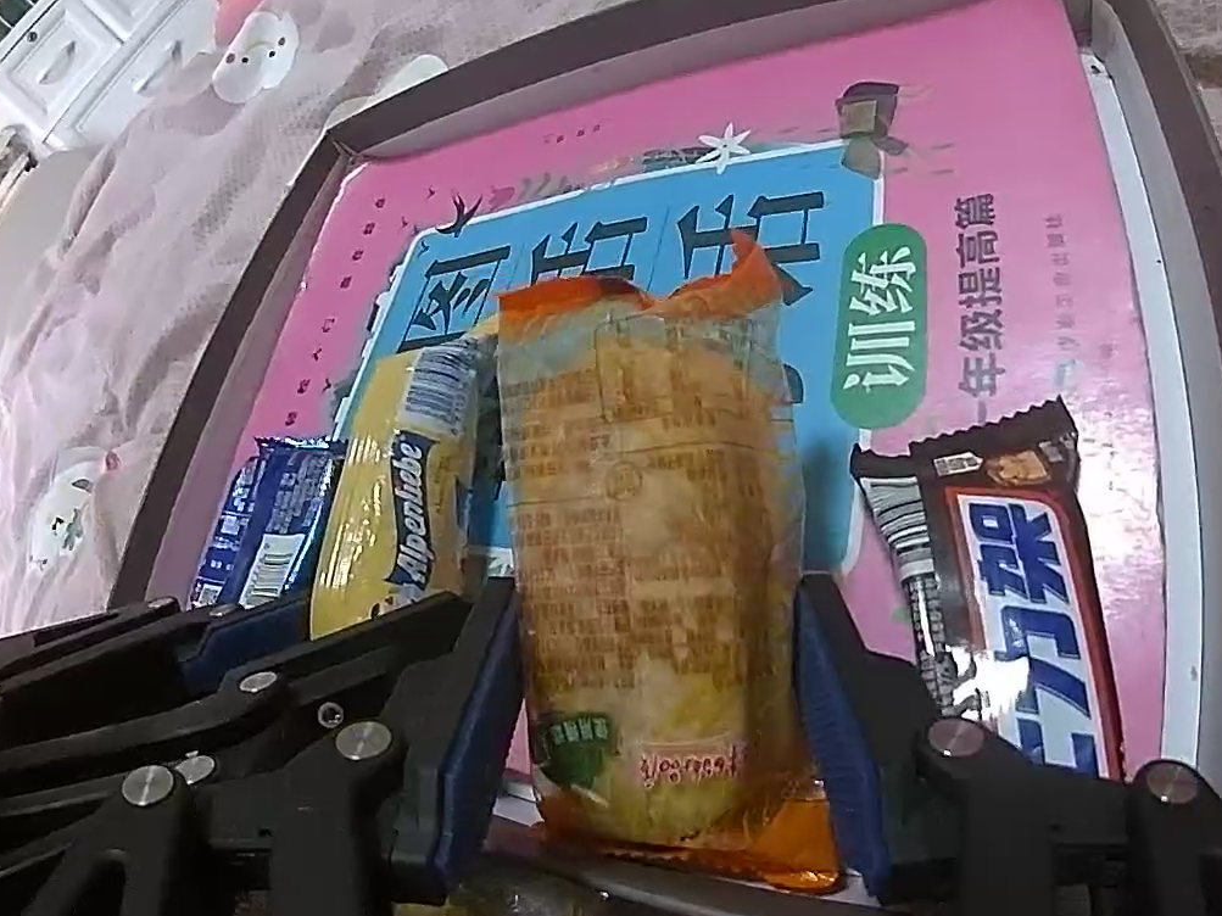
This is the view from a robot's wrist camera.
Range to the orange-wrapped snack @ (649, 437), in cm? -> About 10 cm.
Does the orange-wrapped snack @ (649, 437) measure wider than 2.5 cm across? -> yes
